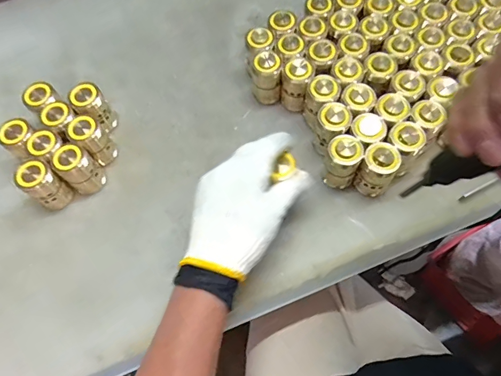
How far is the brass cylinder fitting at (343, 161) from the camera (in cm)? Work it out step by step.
Endpoints: (343, 134), (343, 188)
Physical span ≈ 6.2 cm
Span in the image = 188 − 134 = 54 px
Focal length ≈ 390 px
Distance from the camera = focal length × physical span ÷ span in the image = 390 × 6.2 ÷ 54 = 44.8 cm
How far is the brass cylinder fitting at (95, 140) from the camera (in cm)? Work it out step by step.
Endpoints: (70, 121), (116, 157)
Physical span ≈ 7.0 cm
Span in the image = √((116 − 70)² + (157 − 121)²) = 58 px
Distance from the camera = focal length × physical span ÷ span in the image = 390 × 7.0 ÷ 58 = 47.1 cm
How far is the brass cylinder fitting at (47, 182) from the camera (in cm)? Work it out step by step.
Endpoints: (19, 166), (69, 203)
Physical span ≈ 7.2 cm
Span in the image = √((69 − 19)² + (203 − 166)²) = 62 px
Distance from the camera = focal length × physical span ÷ span in the image = 390 × 7.2 ÷ 62 = 45.3 cm
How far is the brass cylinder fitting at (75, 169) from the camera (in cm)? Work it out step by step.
Endpoints: (58, 149), (99, 190)
Physical span ≈ 6.9 cm
Span in the image = √((99 − 58)² + (190 − 149)²) = 58 px
Distance from the camera = focal length × physical span ÷ span in the image = 390 × 6.9 ÷ 58 = 46.4 cm
